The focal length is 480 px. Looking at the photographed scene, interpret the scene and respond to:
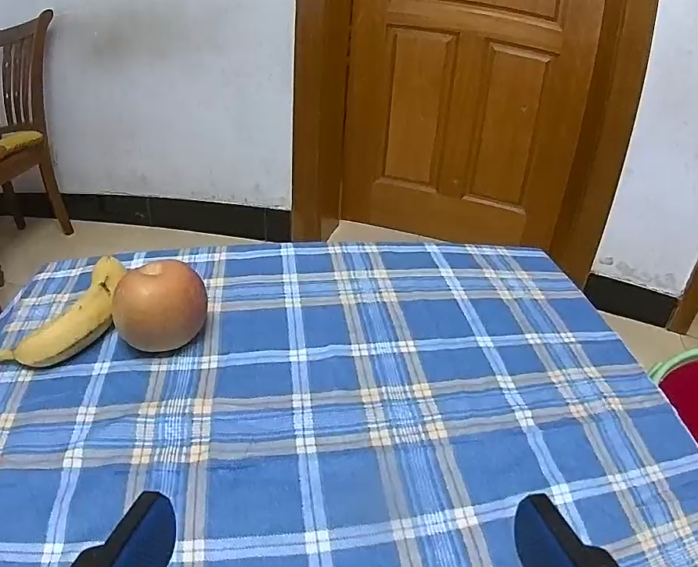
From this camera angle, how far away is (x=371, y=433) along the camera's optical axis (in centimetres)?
29.0

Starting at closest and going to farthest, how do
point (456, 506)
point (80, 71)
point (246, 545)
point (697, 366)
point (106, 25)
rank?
1. point (246, 545)
2. point (456, 506)
3. point (697, 366)
4. point (106, 25)
5. point (80, 71)

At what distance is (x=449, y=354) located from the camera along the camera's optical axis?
363mm

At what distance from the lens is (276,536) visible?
0.23 metres

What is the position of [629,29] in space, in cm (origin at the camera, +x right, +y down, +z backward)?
(73.6, -72.4, -100.6)

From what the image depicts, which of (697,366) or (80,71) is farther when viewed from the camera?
(80,71)

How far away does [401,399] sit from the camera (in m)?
0.32

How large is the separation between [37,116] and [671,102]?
204.3cm

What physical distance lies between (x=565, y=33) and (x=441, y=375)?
1.39 meters

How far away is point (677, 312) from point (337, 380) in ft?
4.97

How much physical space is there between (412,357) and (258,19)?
4.261 ft

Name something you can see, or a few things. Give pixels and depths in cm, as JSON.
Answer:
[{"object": "checked table", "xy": [355, 414], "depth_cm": 30.4}]

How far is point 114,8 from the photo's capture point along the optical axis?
1.32 m

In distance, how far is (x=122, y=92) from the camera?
1489mm

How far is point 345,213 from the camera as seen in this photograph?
1801 mm

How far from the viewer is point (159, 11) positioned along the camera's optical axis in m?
1.31

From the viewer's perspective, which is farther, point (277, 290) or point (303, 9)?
point (303, 9)

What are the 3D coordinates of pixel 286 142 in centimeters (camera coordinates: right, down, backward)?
(-19.3, -45.0, -147.2)
